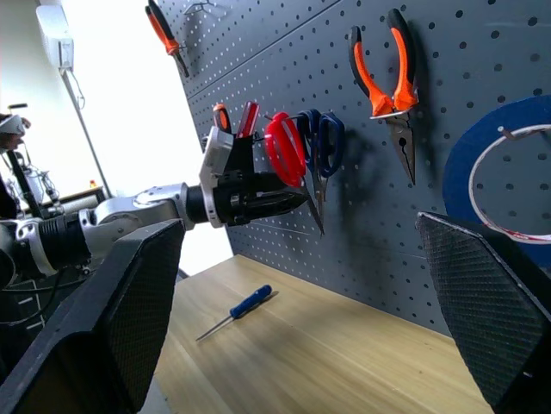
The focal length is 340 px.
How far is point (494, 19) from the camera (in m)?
0.247
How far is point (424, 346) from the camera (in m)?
0.393
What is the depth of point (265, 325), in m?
0.534
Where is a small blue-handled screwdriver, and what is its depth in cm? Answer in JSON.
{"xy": [236, 312], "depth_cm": 57.0}
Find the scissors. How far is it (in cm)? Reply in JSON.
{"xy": [281, 138], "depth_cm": 38.2}
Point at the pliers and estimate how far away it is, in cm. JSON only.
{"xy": [393, 109], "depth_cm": 31.5}
